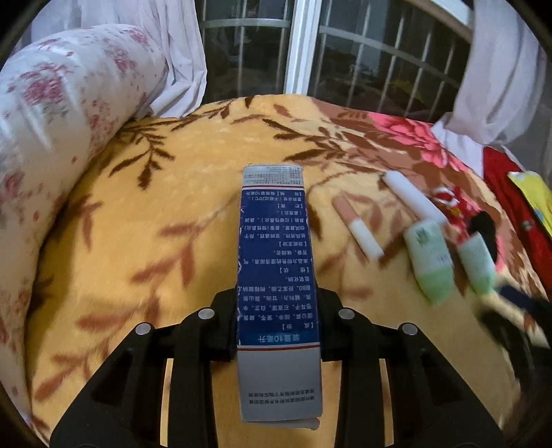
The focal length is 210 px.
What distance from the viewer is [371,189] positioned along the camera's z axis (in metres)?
0.28

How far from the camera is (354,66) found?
456mm

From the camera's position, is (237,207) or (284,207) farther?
(237,207)

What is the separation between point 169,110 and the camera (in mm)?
364

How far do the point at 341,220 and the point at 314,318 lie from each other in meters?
0.17

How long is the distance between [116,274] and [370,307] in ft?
0.79

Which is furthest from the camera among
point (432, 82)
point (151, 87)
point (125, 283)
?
point (432, 82)

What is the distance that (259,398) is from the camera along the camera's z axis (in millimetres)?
53

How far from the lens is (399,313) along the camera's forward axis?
0.17m

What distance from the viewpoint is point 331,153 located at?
1.064 feet

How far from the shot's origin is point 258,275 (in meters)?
0.08

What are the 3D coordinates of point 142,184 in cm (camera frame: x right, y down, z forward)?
(-17.0, -4.9, 22.4)

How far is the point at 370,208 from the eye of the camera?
0.818 feet

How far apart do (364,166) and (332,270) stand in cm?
20.6

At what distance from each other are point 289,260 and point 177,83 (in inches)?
19.28

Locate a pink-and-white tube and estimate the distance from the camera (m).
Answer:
(357,227), 0.211 m

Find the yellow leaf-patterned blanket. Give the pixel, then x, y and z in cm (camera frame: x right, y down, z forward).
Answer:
[155, 241], at (-11.7, 1.7, 18.0)

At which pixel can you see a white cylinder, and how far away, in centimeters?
[414,198], 24.1 centimeters

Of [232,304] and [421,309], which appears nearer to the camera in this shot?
[232,304]

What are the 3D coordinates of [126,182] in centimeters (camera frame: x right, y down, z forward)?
(-19.7, -5.4, 22.0)
